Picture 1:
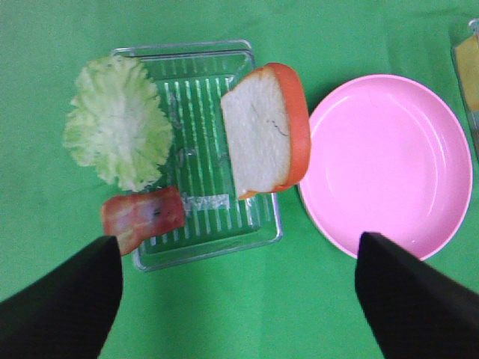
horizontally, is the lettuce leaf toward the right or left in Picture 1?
Left
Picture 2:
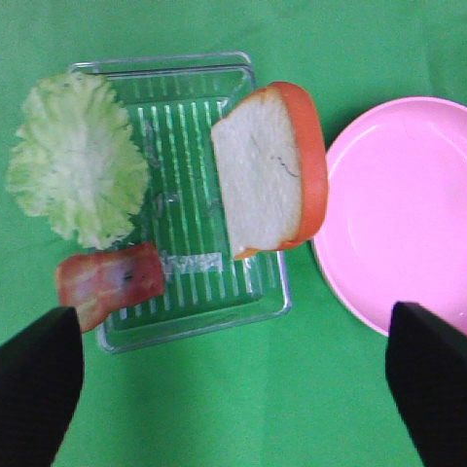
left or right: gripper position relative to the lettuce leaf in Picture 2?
Right
